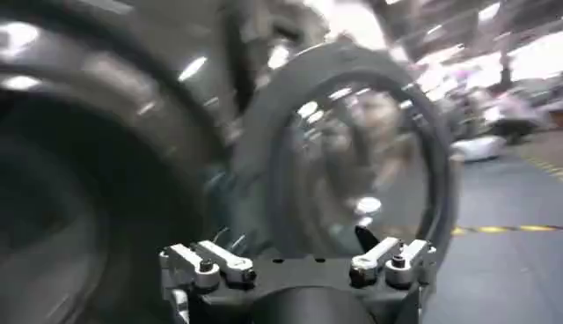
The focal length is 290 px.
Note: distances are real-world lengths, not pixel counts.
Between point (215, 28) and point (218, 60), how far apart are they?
66 mm

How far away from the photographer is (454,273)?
1.233 meters

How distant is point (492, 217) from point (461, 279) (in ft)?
2.835

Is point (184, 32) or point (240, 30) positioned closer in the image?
point (184, 32)

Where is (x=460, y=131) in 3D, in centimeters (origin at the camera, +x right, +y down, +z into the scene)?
(277.7, -53.2, 449.7)

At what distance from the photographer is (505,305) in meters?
0.959

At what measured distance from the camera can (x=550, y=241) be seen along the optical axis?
1333 mm

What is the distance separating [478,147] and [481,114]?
2.519ft

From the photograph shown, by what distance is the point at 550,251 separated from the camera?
49.36 inches

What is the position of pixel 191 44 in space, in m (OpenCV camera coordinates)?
(-0.150, -0.200, 0.477)

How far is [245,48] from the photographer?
2.134 feet

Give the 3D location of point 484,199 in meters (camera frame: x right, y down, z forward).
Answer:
(1.554, 0.258, 2.217)

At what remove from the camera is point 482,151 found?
411.8cm

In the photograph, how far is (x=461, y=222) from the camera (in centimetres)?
182.8

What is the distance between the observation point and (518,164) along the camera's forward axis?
3.284 m

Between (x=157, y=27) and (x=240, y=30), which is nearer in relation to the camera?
(x=157, y=27)

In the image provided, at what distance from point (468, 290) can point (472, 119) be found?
422.3cm

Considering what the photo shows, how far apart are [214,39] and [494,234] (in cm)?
172.4

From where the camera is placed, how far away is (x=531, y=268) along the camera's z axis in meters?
1.146

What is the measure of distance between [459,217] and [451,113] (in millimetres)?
3169
